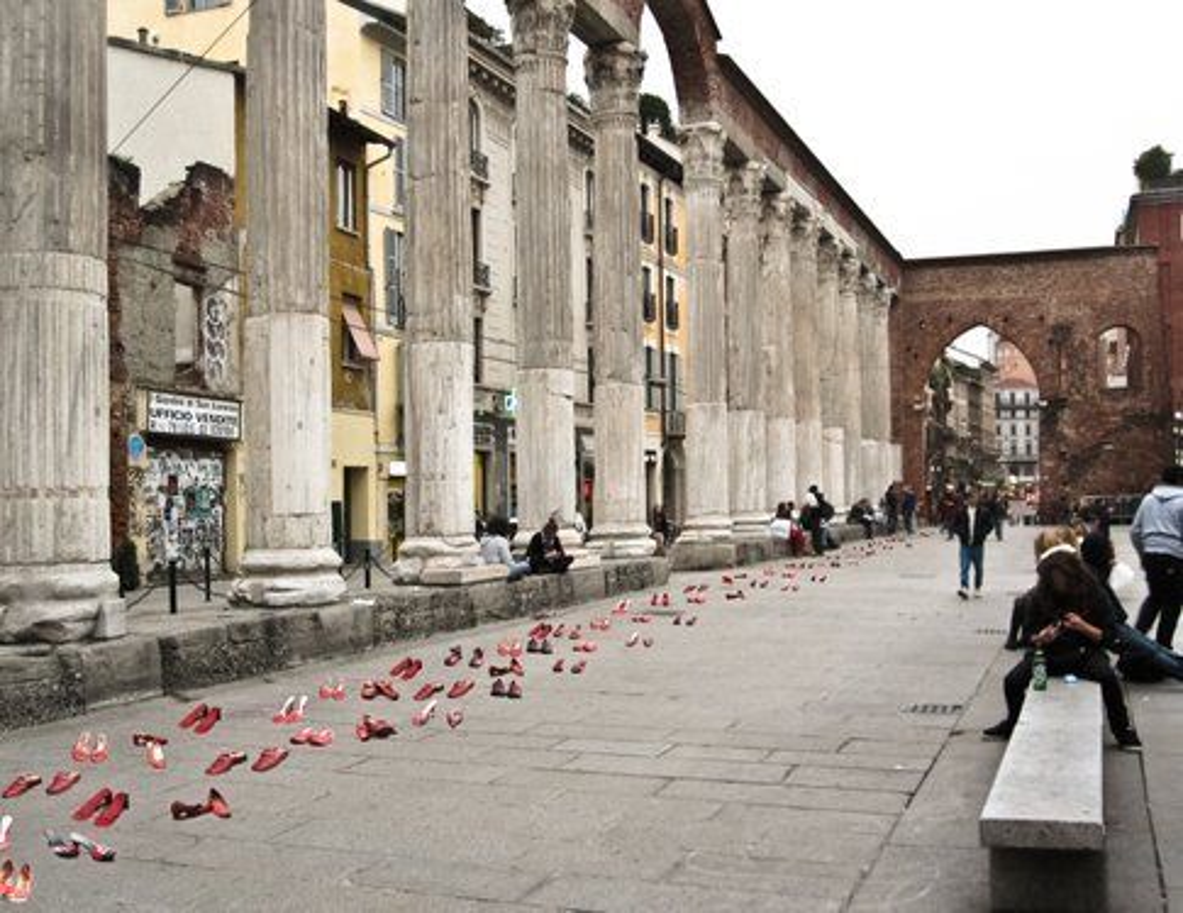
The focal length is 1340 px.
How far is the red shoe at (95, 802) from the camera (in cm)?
531.4
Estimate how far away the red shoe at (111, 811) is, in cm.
527.3
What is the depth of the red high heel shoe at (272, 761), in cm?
628.9
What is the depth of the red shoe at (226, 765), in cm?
618.4
